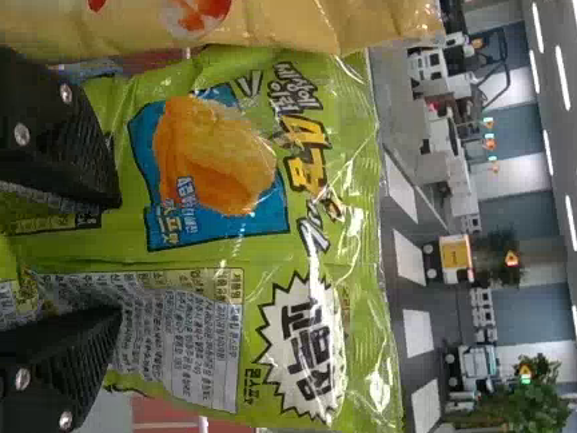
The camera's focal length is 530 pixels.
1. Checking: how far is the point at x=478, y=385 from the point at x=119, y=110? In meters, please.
6.913 metres
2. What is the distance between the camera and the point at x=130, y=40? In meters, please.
0.198 metres
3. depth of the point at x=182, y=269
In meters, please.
0.158 metres
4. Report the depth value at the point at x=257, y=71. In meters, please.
0.193 metres
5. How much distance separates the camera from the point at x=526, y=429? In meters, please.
5.911 metres
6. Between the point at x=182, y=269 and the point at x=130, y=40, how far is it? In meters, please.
0.094 metres
